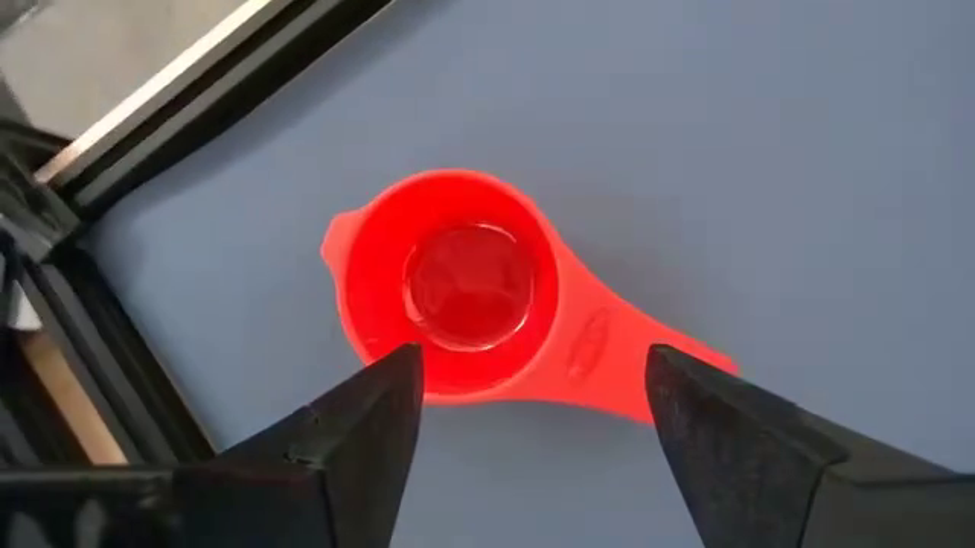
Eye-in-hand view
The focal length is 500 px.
### how much left or right till im lined up with the red measuring cup @ [456, 305]
In centimetres, please.
2.4 cm left

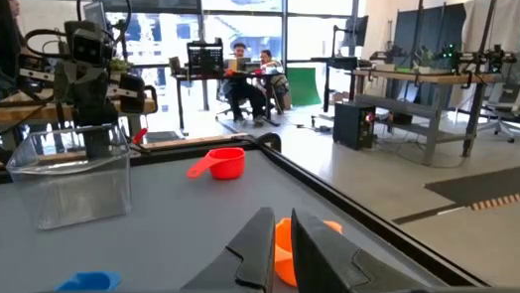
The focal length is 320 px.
### how much left or right till im lined up with the basket @ [72, 180]
In centimetres, please.
27.0 cm left

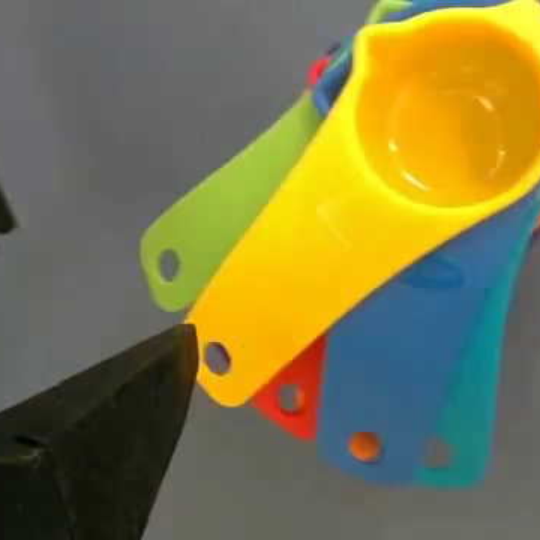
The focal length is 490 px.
### how much left or right till im lined up with the yellow cup @ [453, 105]
In centimetres, please.
2.2 cm right

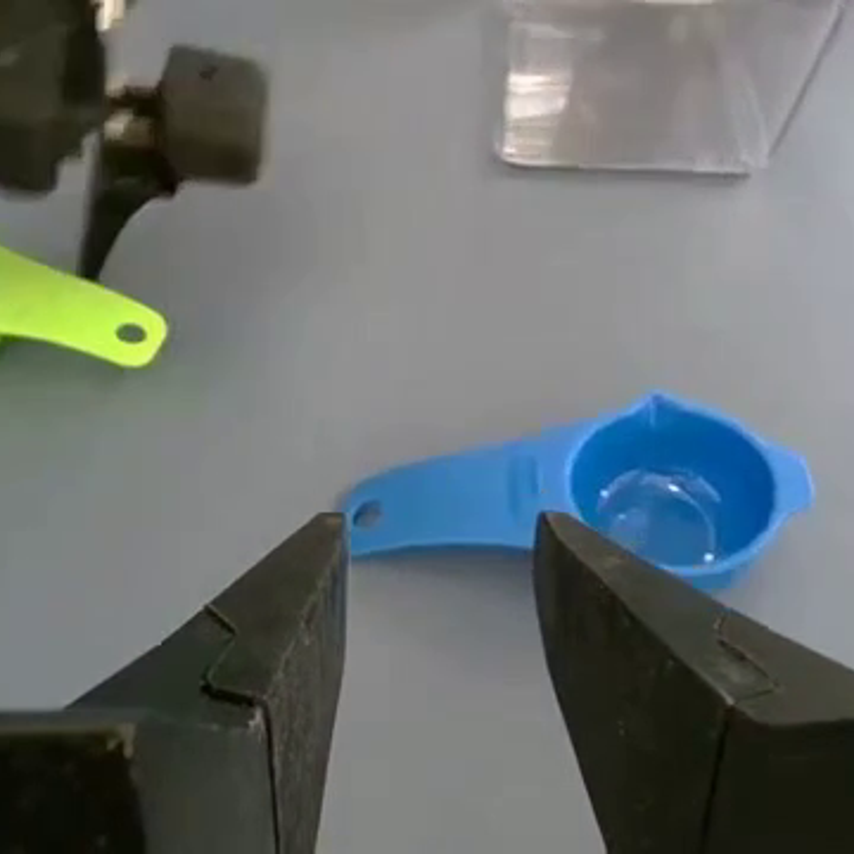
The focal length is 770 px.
### how much left or right till im lined up with the blue plastic measuring cup @ [627, 494]
In centimetres, please.
6.9 cm right

